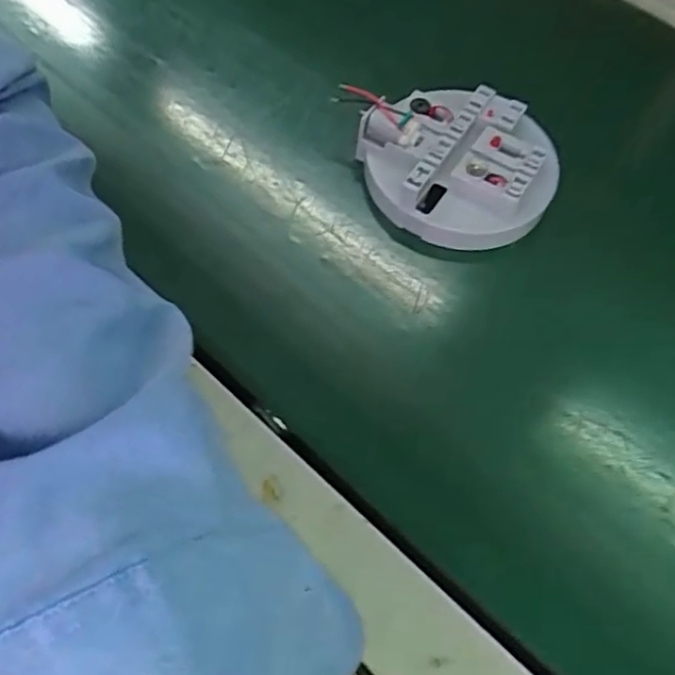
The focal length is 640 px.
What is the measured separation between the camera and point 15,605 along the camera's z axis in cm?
17.2

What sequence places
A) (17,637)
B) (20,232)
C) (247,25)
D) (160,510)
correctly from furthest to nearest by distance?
(247,25), (20,232), (160,510), (17,637)

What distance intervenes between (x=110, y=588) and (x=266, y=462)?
9.5cm

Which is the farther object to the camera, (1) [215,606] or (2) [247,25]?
(2) [247,25]

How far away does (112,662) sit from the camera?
16.5 cm

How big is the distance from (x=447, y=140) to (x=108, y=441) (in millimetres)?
238

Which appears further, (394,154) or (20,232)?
(394,154)

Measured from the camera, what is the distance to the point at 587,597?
84.6 cm

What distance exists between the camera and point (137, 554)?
0.596 ft

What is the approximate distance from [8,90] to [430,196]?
20.0 centimetres

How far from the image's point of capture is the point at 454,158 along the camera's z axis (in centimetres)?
33.9

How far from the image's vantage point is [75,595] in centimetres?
17.3

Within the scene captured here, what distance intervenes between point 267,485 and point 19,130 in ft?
0.549

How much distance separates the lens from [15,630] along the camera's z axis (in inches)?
6.69

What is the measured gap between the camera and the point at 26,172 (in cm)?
23.3

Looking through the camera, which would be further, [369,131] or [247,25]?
[247,25]

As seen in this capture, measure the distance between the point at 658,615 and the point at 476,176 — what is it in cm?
73.2

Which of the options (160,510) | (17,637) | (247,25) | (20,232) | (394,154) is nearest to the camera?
(17,637)

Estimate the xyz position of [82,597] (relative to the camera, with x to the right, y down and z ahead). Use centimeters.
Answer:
(-7.0, 7.1, 17.3)

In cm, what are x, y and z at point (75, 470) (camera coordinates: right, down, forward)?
(-7.8, 4.0, 19.0)

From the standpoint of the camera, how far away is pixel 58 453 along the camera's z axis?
189mm

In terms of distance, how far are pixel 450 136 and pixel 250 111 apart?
60.9cm

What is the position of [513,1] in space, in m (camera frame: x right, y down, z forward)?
(0.143, -0.273, 0.516)
